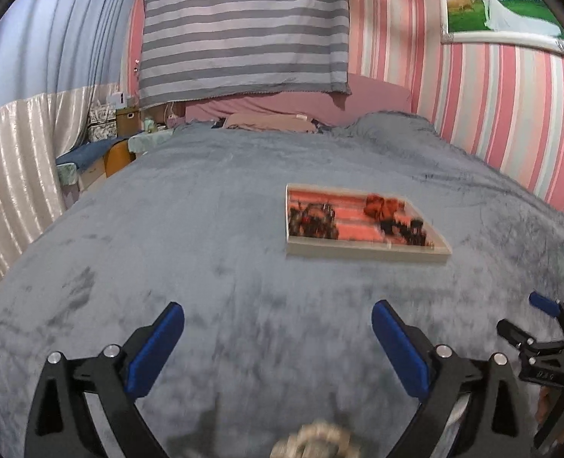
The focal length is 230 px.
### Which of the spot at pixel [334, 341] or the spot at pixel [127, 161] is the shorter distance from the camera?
the spot at pixel [334, 341]

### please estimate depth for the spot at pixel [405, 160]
roughly 102.9 cm

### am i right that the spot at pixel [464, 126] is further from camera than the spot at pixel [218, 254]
yes

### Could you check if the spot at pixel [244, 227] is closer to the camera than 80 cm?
yes

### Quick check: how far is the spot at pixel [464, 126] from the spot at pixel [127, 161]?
roughly 258.3 cm

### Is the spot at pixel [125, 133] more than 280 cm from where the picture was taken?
no

